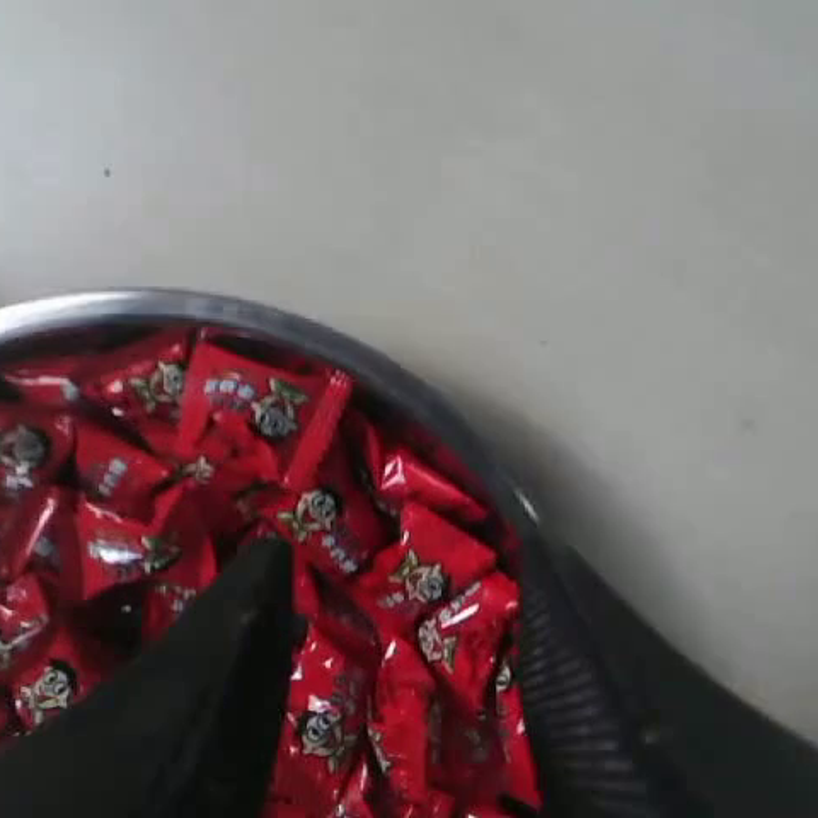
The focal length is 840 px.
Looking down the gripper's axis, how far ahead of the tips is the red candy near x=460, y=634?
Around 79 mm to go.
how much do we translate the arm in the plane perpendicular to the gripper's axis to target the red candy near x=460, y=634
About 14 mm right and 67 mm down.
